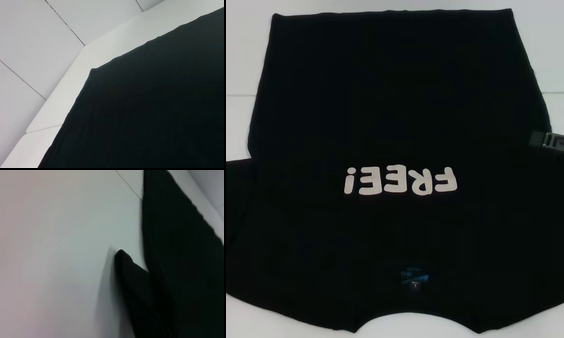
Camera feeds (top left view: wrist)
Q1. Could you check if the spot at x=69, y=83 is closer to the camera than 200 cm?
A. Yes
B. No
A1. A.

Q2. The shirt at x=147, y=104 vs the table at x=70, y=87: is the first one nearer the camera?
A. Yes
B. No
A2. A.

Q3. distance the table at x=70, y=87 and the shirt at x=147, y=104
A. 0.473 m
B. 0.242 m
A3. A.

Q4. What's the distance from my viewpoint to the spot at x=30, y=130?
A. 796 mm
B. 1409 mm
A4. A.

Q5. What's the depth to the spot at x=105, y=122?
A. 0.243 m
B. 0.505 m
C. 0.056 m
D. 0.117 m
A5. B.

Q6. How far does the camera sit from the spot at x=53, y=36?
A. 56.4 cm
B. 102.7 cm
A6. B.

